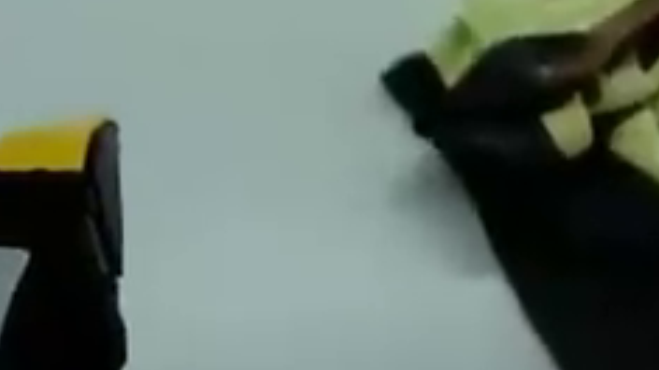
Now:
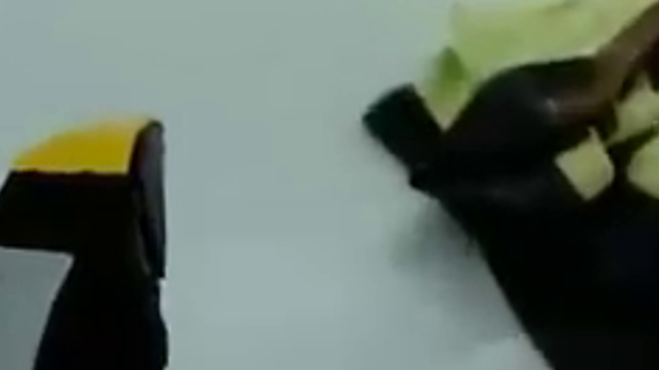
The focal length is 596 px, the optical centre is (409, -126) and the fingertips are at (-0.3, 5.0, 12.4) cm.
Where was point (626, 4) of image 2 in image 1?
out of view
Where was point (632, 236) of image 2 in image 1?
[617, 204]
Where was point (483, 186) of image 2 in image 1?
[474, 136]
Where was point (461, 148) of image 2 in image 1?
[463, 106]
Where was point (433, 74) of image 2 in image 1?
[444, 42]
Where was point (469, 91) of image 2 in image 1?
[473, 55]
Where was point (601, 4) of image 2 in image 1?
out of view
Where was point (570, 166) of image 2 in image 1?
[554, 125]
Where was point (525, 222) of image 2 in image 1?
[511, 175]
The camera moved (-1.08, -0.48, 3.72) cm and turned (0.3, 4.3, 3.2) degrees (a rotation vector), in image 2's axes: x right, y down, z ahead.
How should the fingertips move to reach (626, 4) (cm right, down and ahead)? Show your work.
In image 1: out of view, so can't triangulate
Depth by eye ~ 27.7 cm
Right of the camera ~ 10.8 cm
Down from the camera ~ 6.4 cm
From the fingertips = (right, down, depth) - fingertips = (10.8, 6.4, 27.7) - (-0.3, 5.0, 12.4) = (11.1, 1.4, 15.3) cm
If I closed now, would that point be between the fingertips? no
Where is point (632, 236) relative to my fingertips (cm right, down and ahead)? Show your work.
In image 1: (617, 204)
Lens distortion: too large to triangulate
Depth by eye ~ 19.0 cm
Right of the camera ~ 8.7 cm
Down from the camera ~ 14.2 cm
From the fingertips = (right, down, depth) - fingertips = (8.7, 14.2, 19.0) - (-0.3, 5.0, 12.4) = (9.0, 9.2, 6.6) cm
If I closed now, would that point be between the fingertips? no
